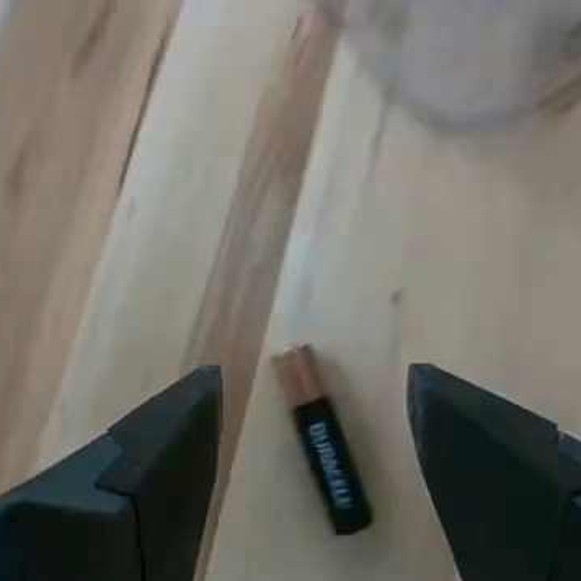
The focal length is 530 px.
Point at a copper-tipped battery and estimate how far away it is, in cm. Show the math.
Pixel: (323, 439)
Opposite edges: (289, 350), (356, 530)
Apparent span = √((356 − 289)² + (530 − 350)²) = 192 px
Real span ≈ 4.4 cm
Depth = focal length × real span / apparent span = 530 × 4.4 / 192 = 12.1 cm
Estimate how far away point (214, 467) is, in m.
0.10
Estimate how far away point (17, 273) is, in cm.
13.0
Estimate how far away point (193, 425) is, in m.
0.08
